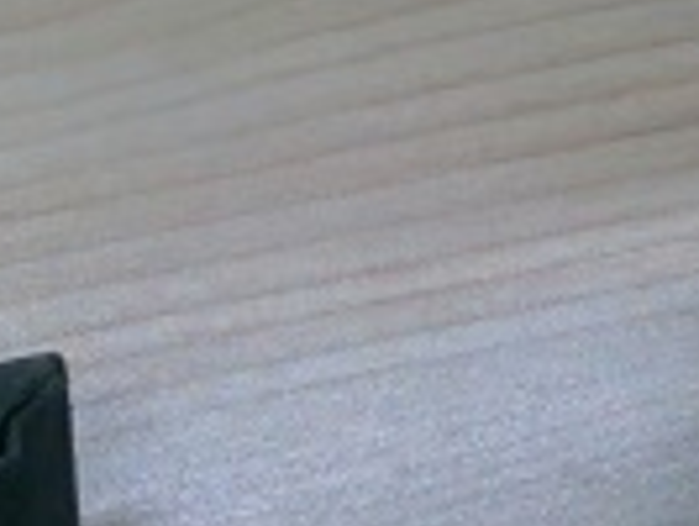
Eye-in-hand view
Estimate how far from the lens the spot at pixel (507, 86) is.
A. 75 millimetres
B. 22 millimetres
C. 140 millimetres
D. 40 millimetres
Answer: C. 140 millimetres
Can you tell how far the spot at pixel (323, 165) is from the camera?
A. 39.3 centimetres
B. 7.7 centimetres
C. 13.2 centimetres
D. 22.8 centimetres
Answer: C. 13.2 centimetres
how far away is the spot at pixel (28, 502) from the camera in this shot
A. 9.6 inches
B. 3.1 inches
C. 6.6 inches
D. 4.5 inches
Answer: B. 3.1 inches
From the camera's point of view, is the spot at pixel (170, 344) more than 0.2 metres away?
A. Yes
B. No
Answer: B. No
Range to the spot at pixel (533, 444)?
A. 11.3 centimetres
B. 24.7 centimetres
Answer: A. 11.3 centimetres
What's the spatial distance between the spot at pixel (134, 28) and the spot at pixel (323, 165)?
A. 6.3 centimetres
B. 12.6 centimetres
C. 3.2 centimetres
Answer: C. 3.2 centimetres
